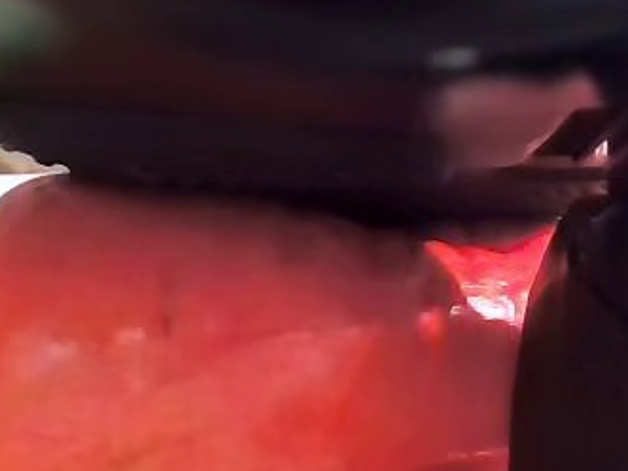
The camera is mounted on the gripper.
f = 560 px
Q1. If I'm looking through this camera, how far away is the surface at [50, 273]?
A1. 6.5 cm

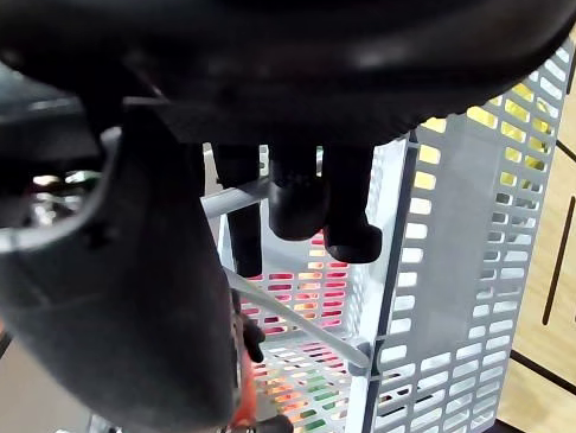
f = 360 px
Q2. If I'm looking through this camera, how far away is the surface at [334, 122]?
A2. 6.8 cm

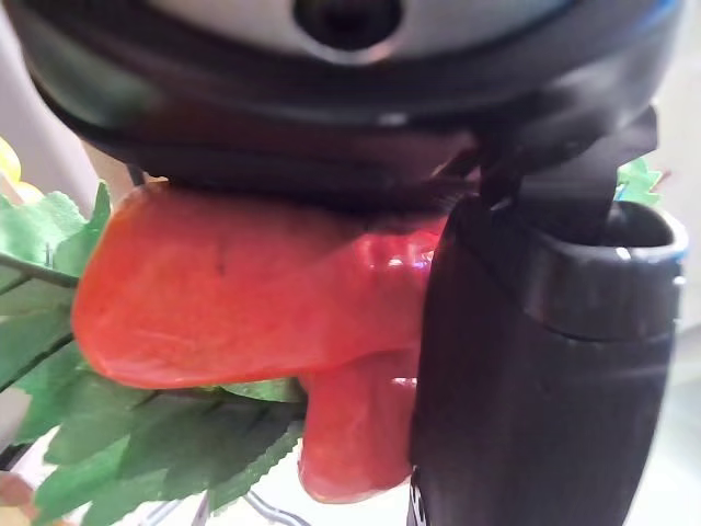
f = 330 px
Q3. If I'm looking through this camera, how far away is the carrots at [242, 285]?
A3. 5.9 cm

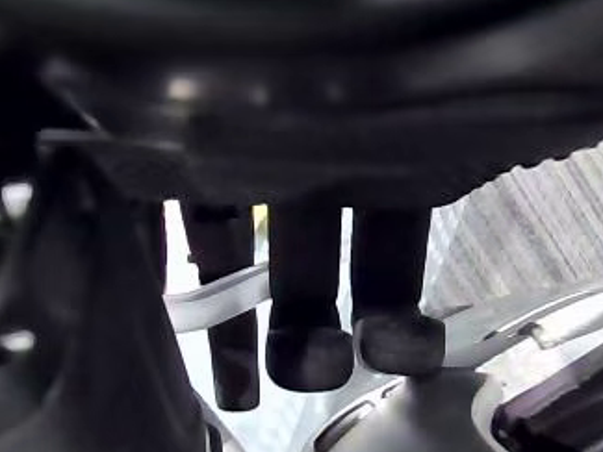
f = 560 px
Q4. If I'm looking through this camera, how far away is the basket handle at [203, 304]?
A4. 12.7 cm

